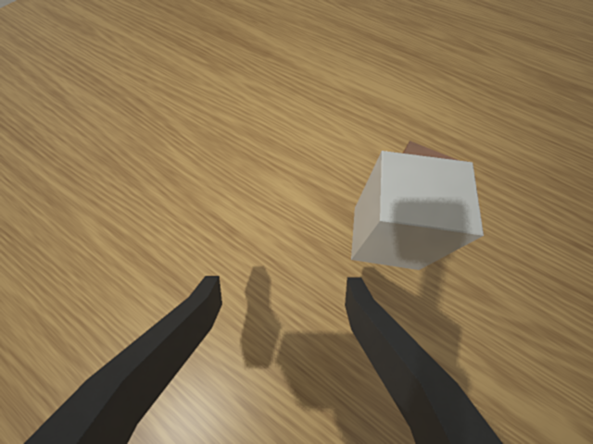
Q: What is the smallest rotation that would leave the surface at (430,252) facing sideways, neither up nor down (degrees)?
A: Approximately 0°.
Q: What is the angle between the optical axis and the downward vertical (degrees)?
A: Approximately 24°.
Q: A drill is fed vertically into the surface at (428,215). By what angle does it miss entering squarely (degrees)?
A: Approximately 0°.
